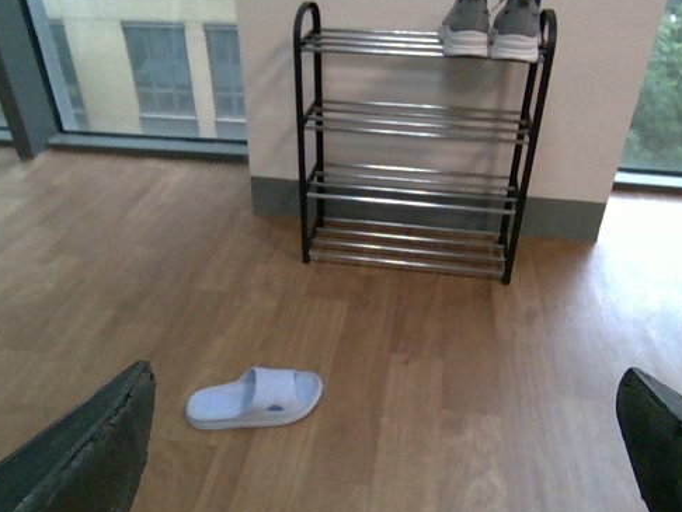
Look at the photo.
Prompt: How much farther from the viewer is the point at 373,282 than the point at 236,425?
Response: Roughly 0.340 m farther from the camera.

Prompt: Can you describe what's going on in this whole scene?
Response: A room with a wood-look floor has a metal rack standing against a pale wall, with windows on either side. A pair of grey shoes sits on the top shelf, and a single pale slide slipper lies on the floor in front. Dark gripper fingers poke in at the lower left and right edges.

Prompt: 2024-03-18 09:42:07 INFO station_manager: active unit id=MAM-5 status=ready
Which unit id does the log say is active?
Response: The active unit id is MAM-5.

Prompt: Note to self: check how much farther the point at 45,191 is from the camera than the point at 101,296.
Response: About 0.443 m further away.

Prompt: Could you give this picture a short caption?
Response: Lone slipper near a shoe rack

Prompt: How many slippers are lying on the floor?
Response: There is one slipper on the floor.

